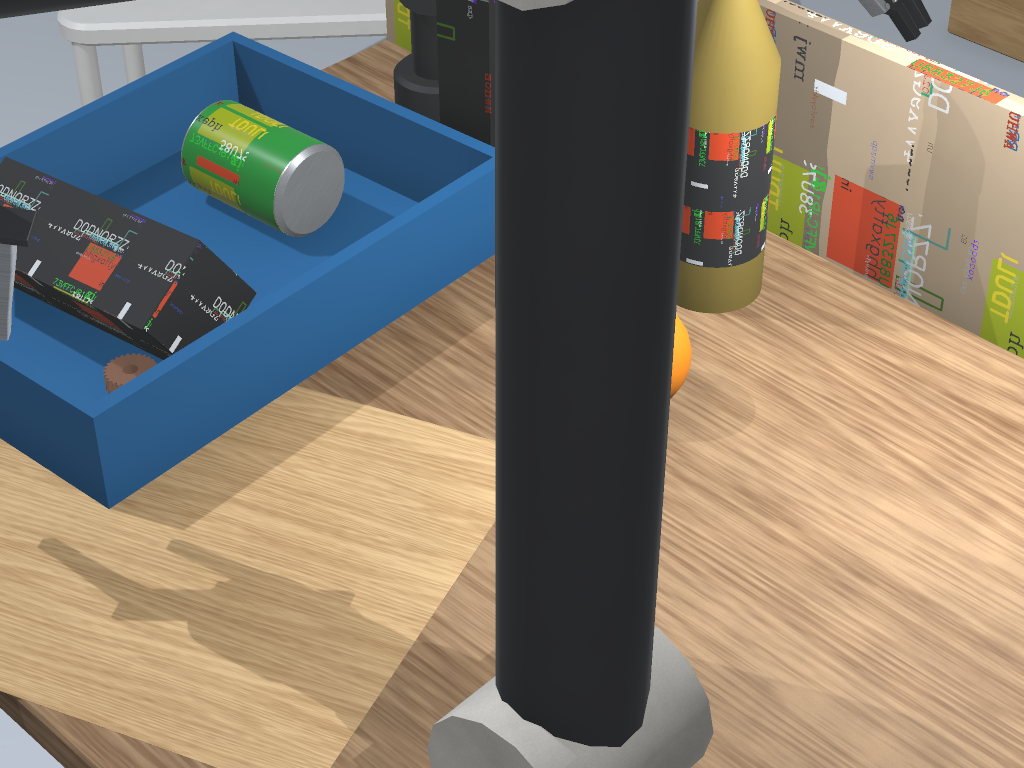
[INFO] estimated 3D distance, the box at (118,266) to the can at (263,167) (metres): 0.19
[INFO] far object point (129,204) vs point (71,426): point (129,204)
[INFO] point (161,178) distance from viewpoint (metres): 1.58
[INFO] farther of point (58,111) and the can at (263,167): point (58,111)
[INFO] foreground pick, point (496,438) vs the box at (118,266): point (496,438)
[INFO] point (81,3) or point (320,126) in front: point (81,3)
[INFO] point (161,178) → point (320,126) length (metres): 0.13
